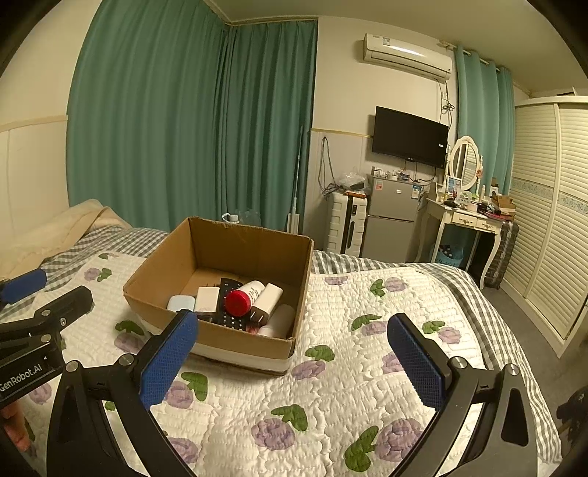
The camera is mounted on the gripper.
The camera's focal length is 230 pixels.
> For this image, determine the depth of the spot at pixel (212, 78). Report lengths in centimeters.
164.1 cm
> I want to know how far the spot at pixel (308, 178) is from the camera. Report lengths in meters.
2.030 m
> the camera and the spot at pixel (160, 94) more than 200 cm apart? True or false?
false
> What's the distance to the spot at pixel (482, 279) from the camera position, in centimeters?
155.6 cm
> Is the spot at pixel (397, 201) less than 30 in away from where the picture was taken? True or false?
false
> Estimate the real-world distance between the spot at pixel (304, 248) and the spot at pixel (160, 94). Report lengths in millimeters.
1516 mm
